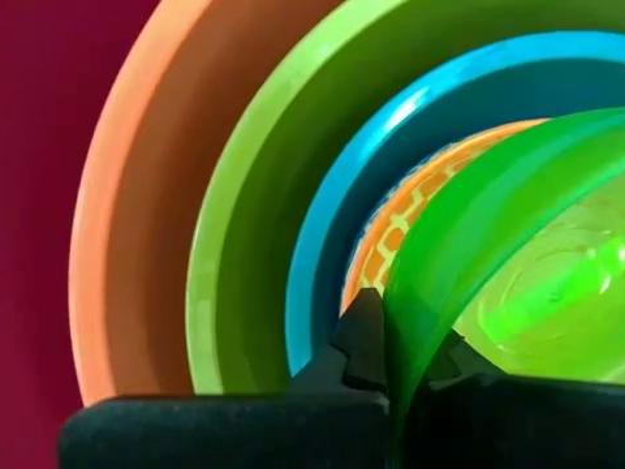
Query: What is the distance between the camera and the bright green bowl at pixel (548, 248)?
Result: 11.6 cm
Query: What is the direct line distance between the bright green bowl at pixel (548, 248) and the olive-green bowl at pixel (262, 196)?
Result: 8.1 cm
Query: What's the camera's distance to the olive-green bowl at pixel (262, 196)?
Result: 11.1 cm
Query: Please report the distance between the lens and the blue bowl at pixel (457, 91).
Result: 10.9 cm
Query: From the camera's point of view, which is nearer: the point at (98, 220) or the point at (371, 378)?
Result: the point at (371, 378)
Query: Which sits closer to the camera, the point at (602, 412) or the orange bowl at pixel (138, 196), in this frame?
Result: the point at (602, 412)
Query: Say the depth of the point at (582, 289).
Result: 11.9 cm
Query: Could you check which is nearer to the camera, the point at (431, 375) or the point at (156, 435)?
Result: the point at (156, 435)
